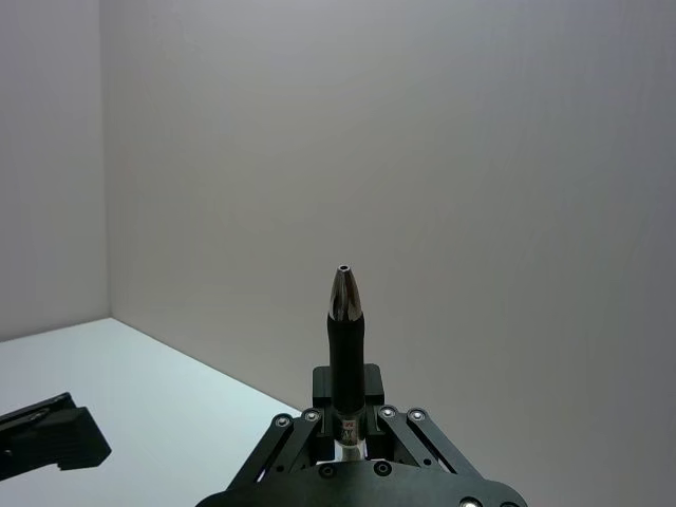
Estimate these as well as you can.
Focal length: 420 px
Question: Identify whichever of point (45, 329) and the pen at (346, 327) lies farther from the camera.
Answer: point (45, 329)

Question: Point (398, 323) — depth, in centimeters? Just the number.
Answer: 46.2

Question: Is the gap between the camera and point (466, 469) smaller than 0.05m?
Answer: no

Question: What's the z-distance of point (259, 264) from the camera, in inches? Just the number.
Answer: 22.5

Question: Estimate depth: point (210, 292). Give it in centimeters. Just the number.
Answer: 64.0

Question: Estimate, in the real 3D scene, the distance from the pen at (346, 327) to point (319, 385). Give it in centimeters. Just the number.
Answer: 3.0

